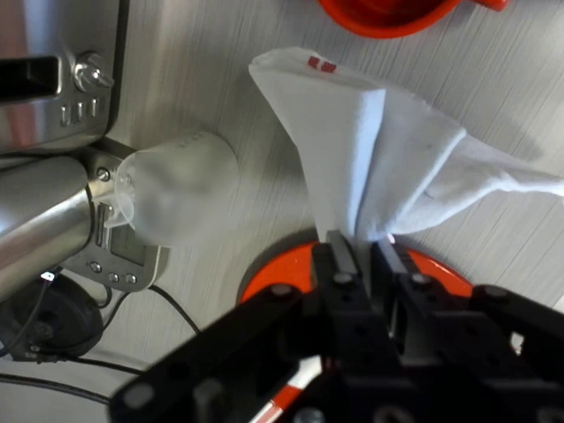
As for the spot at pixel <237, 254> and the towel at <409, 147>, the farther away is the spot at pixel <237, 254>.
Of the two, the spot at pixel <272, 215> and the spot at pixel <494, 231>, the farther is the spot at pixel <272, 215>.
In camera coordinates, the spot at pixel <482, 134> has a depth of 32 centimetres.
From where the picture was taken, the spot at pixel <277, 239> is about 41 centimetres away.
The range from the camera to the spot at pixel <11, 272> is 36 centimetres.
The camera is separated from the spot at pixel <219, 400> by 8 centimetres.
